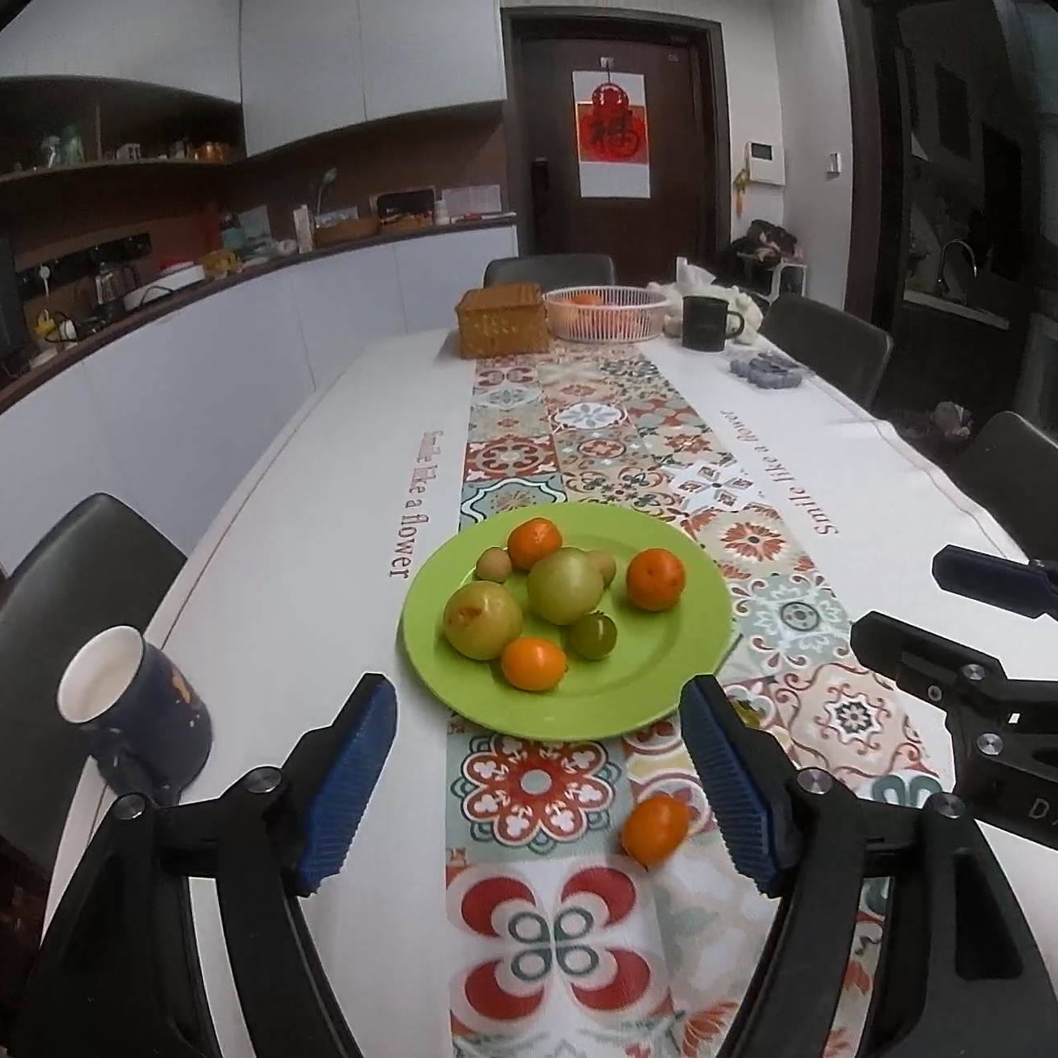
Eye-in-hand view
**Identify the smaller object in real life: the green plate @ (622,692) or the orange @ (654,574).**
The orange

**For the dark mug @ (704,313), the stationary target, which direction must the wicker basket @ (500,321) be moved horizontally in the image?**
Right

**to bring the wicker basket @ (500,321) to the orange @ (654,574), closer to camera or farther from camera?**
Closer

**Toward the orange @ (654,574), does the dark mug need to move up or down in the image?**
Down

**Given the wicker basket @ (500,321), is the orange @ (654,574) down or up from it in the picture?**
Down

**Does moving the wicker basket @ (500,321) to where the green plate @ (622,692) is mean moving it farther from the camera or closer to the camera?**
Closer

